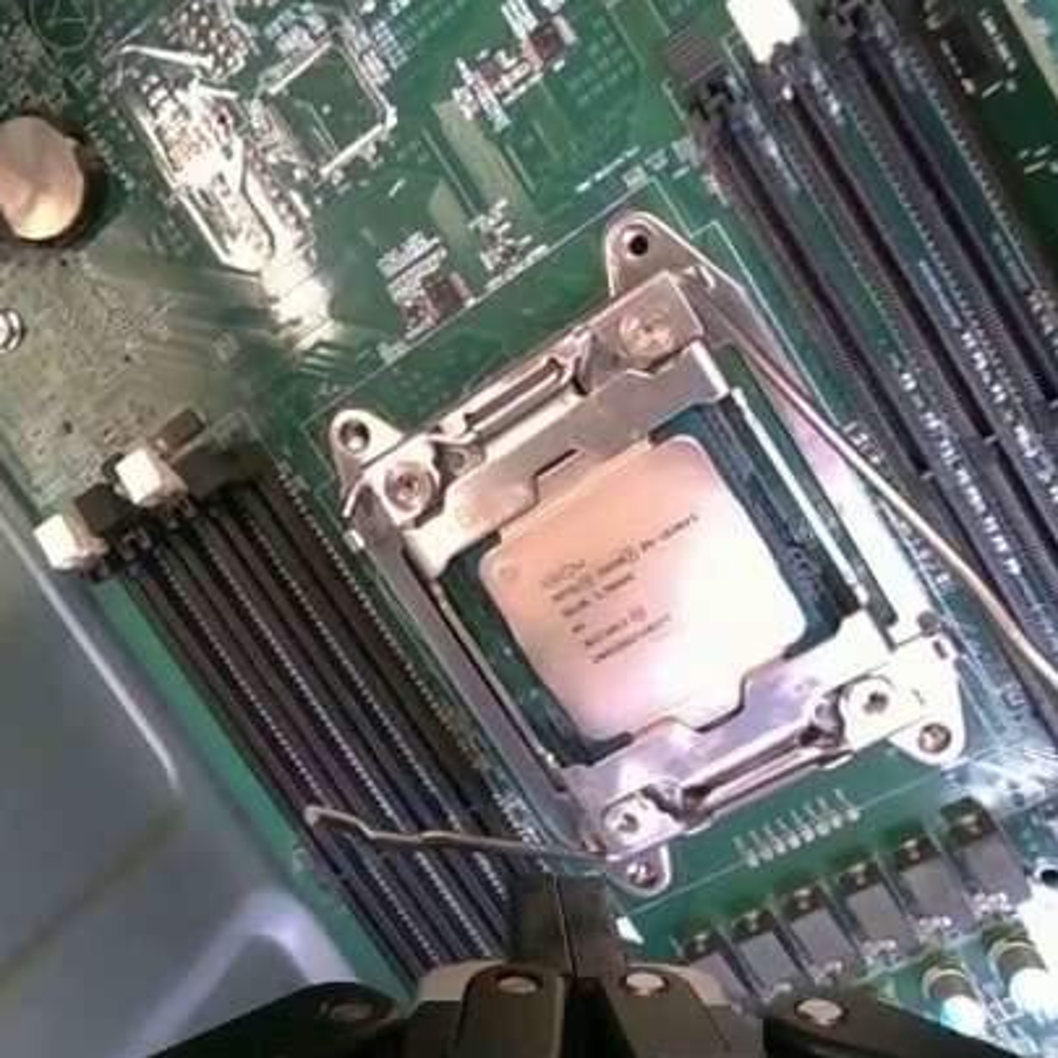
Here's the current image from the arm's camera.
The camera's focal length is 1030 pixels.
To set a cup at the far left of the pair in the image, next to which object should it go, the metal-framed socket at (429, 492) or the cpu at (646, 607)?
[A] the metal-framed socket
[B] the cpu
[A]
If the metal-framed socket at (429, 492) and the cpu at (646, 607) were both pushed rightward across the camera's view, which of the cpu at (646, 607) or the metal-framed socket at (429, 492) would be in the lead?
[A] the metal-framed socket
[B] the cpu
[B]
